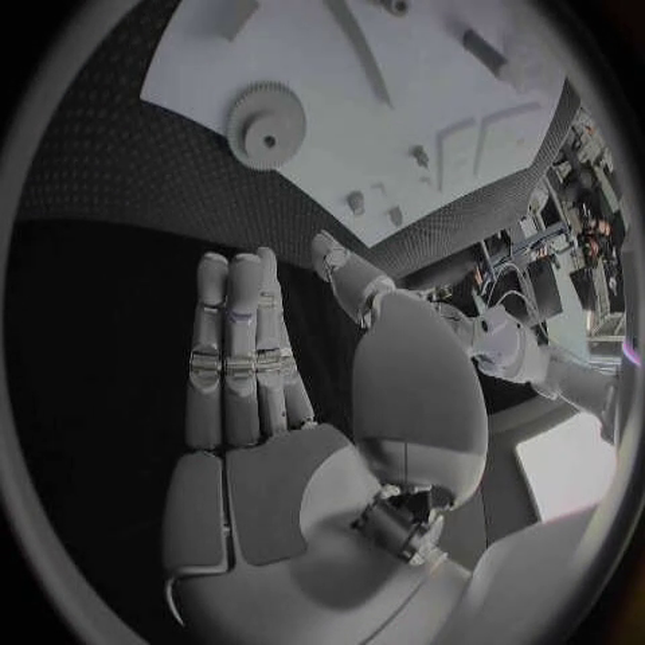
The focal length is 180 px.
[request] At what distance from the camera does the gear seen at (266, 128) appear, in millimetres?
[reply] approximately 99mm
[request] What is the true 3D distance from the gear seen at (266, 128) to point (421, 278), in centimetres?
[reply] approximately 147.1cm
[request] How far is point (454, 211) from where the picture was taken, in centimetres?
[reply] approximately 29.8cm
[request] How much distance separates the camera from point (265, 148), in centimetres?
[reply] approximately 11.3cm
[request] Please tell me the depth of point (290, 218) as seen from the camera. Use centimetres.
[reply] approximately 23.4cm
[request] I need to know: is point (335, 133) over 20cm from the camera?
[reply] no
